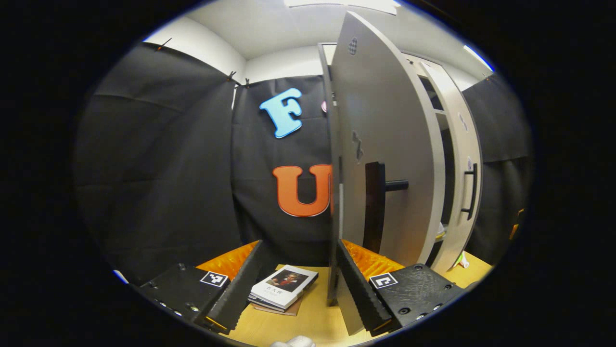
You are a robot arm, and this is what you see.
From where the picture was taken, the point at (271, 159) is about 87.4 centimeters away.
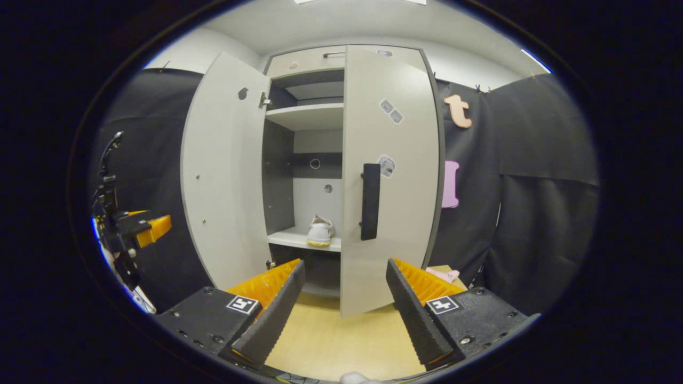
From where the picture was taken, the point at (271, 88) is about 40.9 centimeters away.
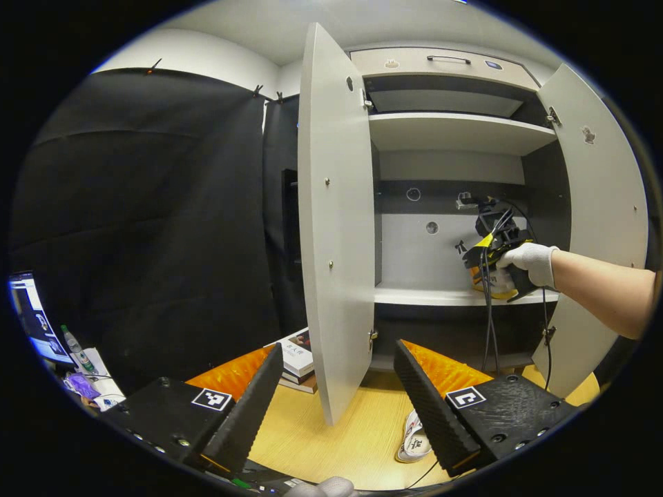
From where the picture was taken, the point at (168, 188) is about 64.3 centimeters away.
